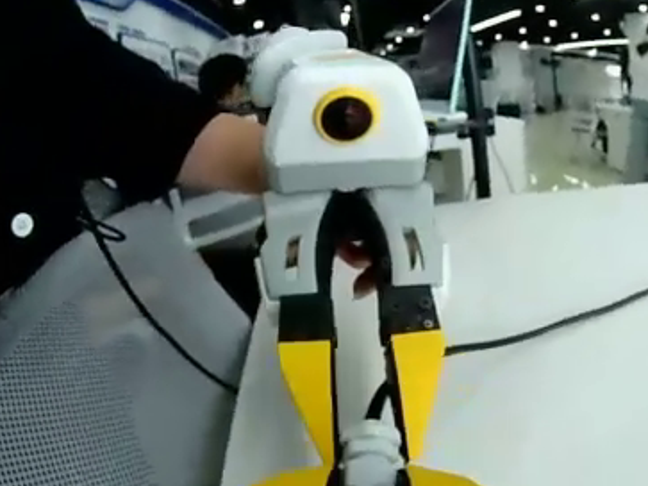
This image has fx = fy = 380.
In terms of distance to the camera, which is greater: the gland at <372, 467> or the surface at <145, 363>?
=> the surface at <145, 363>
In terms of distance to the camera, which is greater: the surface at <90, 283> or the surface at <216, 140>?
=> the surface at <216, 140>
In terms of distance to the camera, which is greater: the surface at <573, 435> or the surface at <582, 249>?
=> the surface at <582, 249>
In terms of distance to the camera, which is greater: the surface at <165, 231> or the surface at <143, 365>?
=> the surface at <165, 231>
In three-dimensional space, how far apart are the surface at <90, 283> and the gland at <372, 467>?
=> roughly 0.238 m
How far is the surface at <582, 249> to the surface at <145, 363>?
=> roughly 0.479 m
Length of the straight line joining the surface at <573, 435> and the surface at <165, 231>?
=> roughly 0.382 m
What's the length of the vector from the surface at <143, 365> to the surface at <216, 140>?
=> roughly 0.194 m
